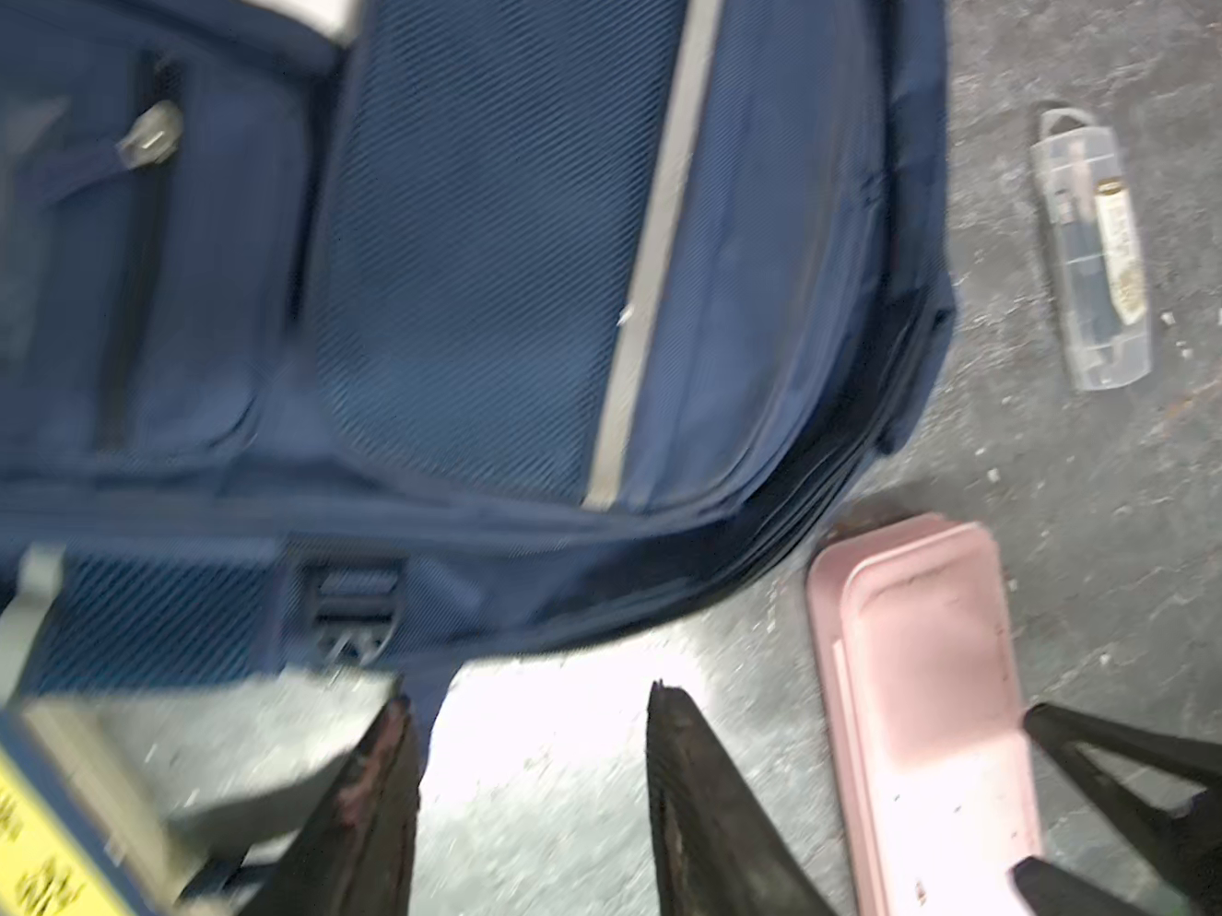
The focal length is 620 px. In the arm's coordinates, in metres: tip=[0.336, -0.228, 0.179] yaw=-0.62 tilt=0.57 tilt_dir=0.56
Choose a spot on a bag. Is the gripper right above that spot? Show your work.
Bag: at (467, 241)
Going straight down, the gripper lands at: (442, 559)
Gap right in the picture ~ 0.004 m
Gap up in the picture ~ 0.101 m
Picture right, in the arm's axes = (cos(yaw), sin(yaw)) = (cos(-0.62), sin(-0.62)) = (0.814, -0.581)
Picture up, in the arm's axes = (-sin(yaw), cos(yaw)) = (0.581, 0.814)
Move = gap right * picture right + gap up * picture up = 0.004 * (0.814, -0.581) + 0.101 * (0.581, 0.814) = (0.062, 0.080) m
New position = tip + move = (0.336, -0.228) + (0.062, 0.080) = (0.398, -0.148) m
Length of the move = sqrt(0.062**2 + 0.080**2) = 0.101 m
Lined up (within 0.02 m)? 0.101 >= 0.02, so no
